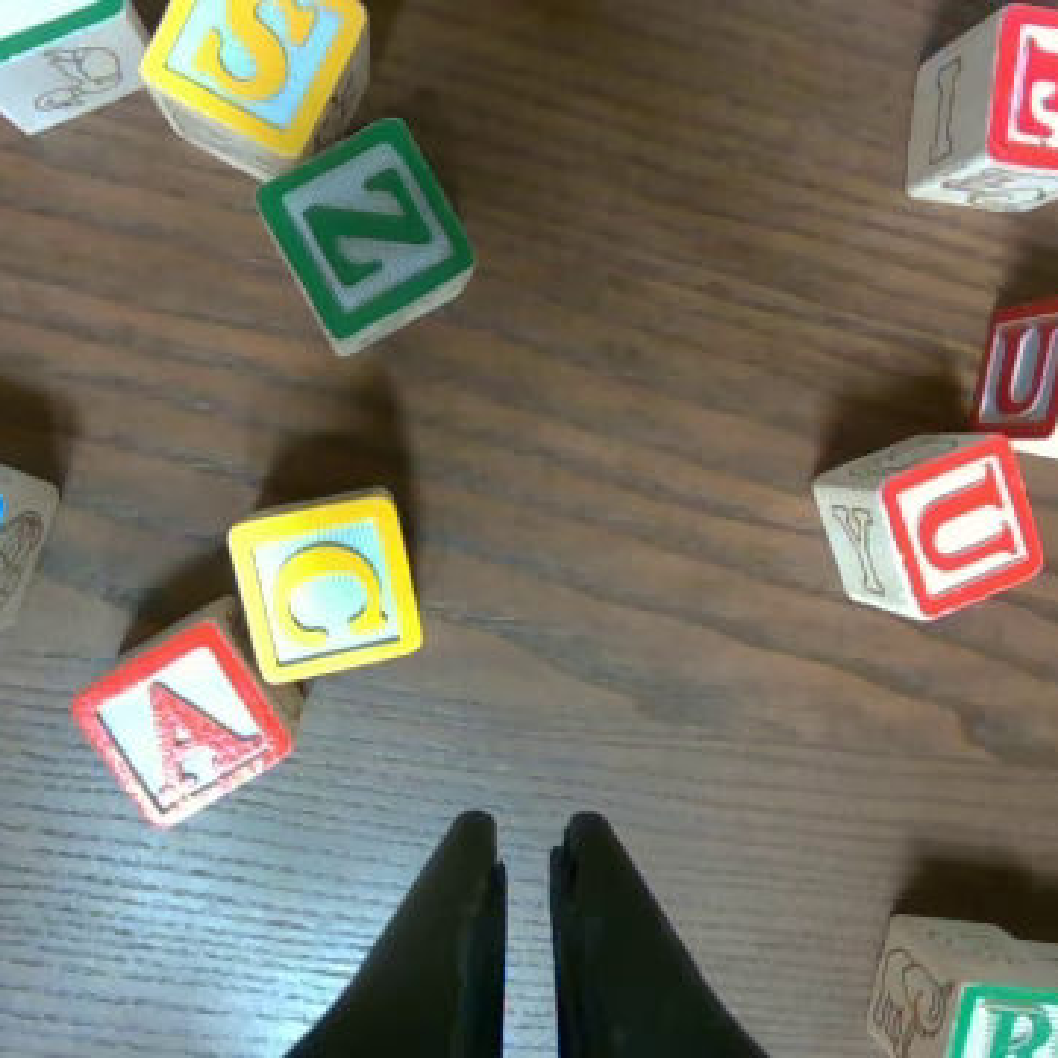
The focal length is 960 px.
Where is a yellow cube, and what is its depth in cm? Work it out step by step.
Location: (321, 559)
Edges: (307, 502), (345, 668)
Size in pixels = sqrt((345 - 307)**2 + (668 - 502)**2) = 170 px
Real size ~ 3.1 cm
Distance = focal length * real size / size in pixels = 960 * 3.1 / 170 = 17.5 cm
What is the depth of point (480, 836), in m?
0.089
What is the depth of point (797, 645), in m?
0.218
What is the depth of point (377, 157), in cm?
16.6
